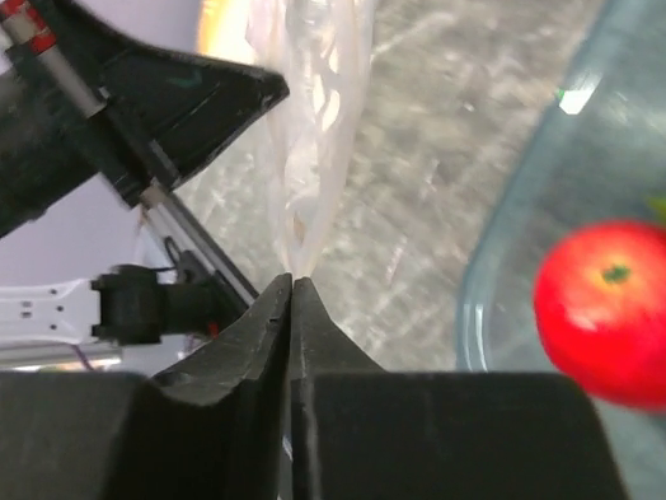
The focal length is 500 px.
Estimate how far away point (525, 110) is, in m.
0.312
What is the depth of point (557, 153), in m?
0.294
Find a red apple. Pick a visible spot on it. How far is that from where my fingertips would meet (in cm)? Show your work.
Where the fingertips would meet: at (292, 287), depth ≈ 14.9 cm
Red apple: at (620, 290), depth ≈ 19.2 cm
Ahead = object depth - fingertip depth = 19.2 - 14.9 = 4.3 cm
Right of the fingertips ≈ 12.6 cm
Down from the fingertips ≈ 0.7 cm
Total distance = √(ahead² + right² + down²) = √(4.3² + 12.6² + 0.7²) = 13.3 cm
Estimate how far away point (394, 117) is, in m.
0.402
